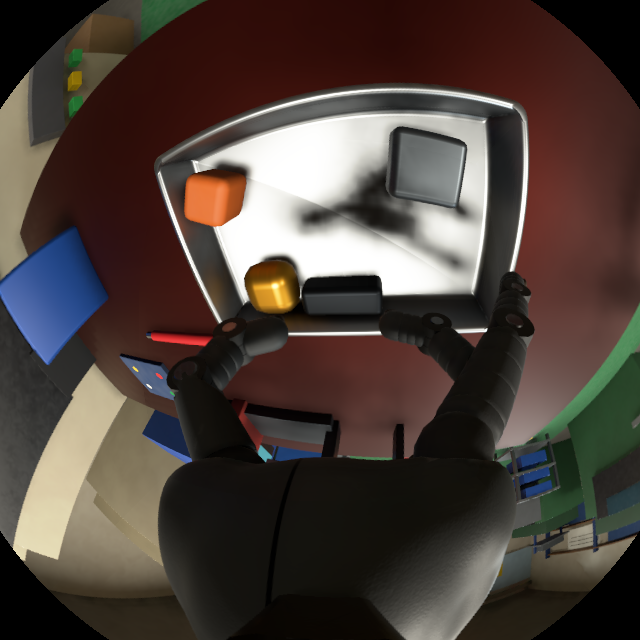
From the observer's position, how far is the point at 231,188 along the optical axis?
0.452ft

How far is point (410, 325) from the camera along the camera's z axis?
0.11 meters

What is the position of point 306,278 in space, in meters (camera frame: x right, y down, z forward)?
(-0.013, -0.039, 0.214)

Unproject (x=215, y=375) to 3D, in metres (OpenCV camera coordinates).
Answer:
(-0.046, 0.025, 0.093)

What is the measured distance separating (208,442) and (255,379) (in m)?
0.31

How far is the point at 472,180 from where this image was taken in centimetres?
12.6

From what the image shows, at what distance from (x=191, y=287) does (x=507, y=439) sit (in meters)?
0.75

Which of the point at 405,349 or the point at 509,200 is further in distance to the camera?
the point at 405,349

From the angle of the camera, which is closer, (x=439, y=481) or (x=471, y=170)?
(x=439, y=481)

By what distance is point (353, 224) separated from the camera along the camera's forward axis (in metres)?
0.17

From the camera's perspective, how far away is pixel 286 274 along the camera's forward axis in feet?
0.60

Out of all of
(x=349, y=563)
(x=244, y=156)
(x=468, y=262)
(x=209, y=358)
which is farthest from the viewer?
(x=468, y=262)

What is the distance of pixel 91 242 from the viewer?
0.23 m

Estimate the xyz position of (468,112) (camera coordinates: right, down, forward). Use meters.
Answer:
(0.104, -0.145, 0.090)

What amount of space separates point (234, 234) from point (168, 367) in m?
0.38

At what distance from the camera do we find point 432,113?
0.333ft

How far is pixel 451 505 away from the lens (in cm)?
2.2

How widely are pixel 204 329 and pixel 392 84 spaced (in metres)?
0.34

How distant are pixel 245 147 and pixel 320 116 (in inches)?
2.52

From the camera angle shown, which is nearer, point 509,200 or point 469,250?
point 509,200

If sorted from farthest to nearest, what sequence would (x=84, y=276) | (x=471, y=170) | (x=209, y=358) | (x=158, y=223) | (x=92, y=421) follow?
1. (x=92, y=421)
2. (x=84, y=276)
3. (x=158, y=223)
4. (x=471, y=170)
5. (x=209, y=358)

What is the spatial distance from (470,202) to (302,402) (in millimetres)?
368

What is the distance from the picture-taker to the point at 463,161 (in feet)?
0.33
